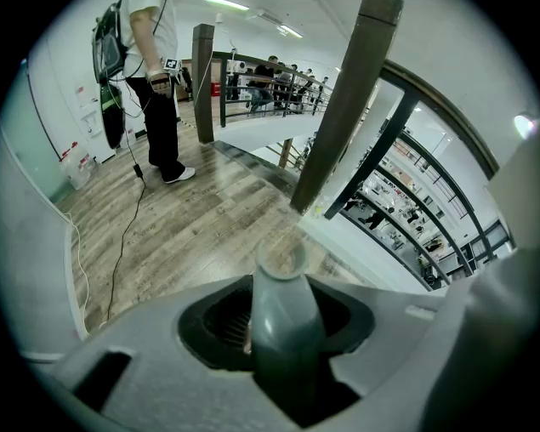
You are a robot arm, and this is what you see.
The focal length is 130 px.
Query: Give me the depth of pixel [308, 221]. Tell me briefly.
Result: 87 cm.
Query: Is pixel [334, 109] farther from the camera than pixel [356, 263]? (yes/no)
Result: No.
Query: pixel [196, 161] or pixel [311, 177] nearer to camera
Tell me briefly.
Result: It's pixel [311, 177].
Query: How big is the depth gap between pixel [387, 200] and pixel [218, 194]? Tell me briefly.
Result: Close to 370 cm.
Query: Please give distance of pixel [311, 177] from pixel [308, 221]. Tell me briefly.
Result: roughly 31 cm
Query: So how far is pixel [387, 200] from pixel [356, 263]? Tell me briefly.
Result: Roughly 636 cm.
Query: how far apart pixel [218, 194] and pixel [334, 109]
Tell me briefly.
Result: It comes to 95 cm.
